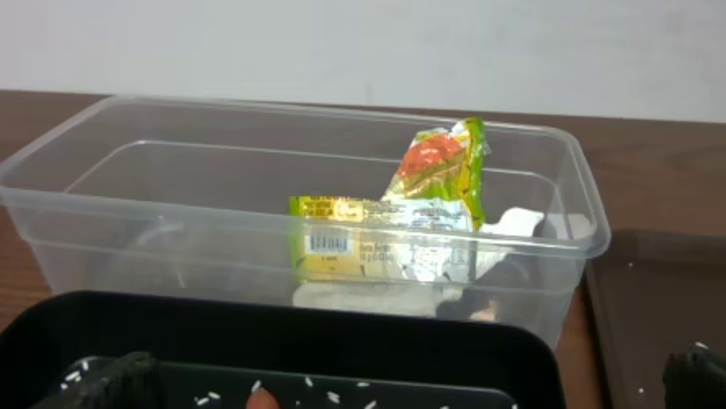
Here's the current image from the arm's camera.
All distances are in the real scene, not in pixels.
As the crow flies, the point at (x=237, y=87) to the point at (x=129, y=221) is 377 millimeters.
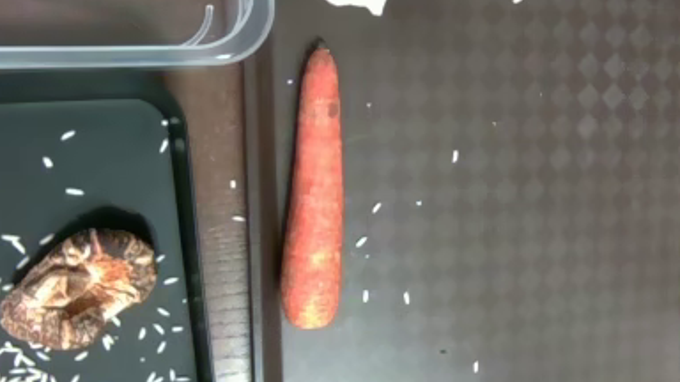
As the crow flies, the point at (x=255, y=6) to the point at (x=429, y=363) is 213 millimeters.
